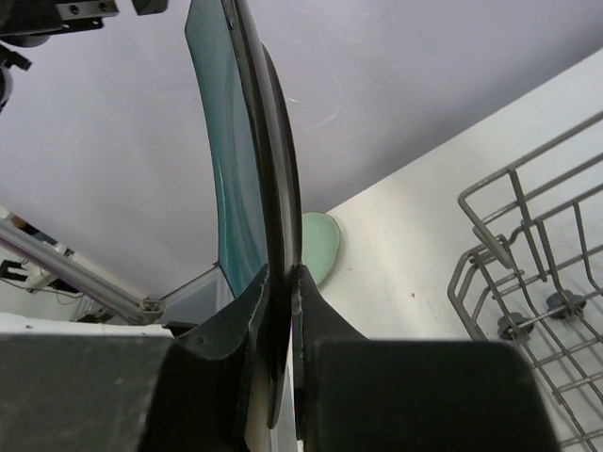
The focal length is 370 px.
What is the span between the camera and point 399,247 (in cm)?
56.1

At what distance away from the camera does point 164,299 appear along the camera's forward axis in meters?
0.85

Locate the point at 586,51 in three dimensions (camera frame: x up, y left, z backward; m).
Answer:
(0.306, -0.483, -0.620)

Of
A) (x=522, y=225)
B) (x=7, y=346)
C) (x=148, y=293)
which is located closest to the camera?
(x=7, y=346)

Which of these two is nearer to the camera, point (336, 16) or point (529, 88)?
point (336, 16)

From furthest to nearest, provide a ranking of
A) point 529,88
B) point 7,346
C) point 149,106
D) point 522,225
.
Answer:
1. point 529,88
2. point 149,106
3. point 522,225
4. point 7,346

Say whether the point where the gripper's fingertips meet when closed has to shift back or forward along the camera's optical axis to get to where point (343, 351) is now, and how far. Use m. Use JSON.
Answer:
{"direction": "back", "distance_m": 0.111}

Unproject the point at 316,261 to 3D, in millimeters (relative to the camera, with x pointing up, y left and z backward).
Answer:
(-51, -24, -634)

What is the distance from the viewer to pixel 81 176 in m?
0.63

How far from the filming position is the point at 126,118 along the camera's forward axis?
580 mm

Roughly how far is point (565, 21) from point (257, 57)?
2.336 ft

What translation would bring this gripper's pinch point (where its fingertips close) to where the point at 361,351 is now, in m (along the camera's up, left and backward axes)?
(0.005, -0.012, 0.114)

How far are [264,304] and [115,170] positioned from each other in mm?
630

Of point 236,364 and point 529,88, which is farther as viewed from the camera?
point 529,88

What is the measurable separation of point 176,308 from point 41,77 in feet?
1.62

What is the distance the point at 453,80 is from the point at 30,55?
2.111 ft

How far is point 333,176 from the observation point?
2.313ft

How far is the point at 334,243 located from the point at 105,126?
41.5 cm

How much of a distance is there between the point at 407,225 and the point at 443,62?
0.28 meters

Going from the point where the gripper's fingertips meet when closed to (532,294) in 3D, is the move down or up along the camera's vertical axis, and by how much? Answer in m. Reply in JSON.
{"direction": "down", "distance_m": 0.054}

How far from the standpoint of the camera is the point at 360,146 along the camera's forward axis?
2.209ft

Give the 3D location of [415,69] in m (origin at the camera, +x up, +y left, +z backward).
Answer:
(0.265, -0.186, -0.599)

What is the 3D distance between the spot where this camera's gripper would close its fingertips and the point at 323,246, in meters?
0.50

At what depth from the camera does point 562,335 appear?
36.3 cm

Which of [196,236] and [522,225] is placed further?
[196,236]

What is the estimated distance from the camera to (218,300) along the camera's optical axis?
0.73 meters

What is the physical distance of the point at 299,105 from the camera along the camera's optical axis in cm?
60.9
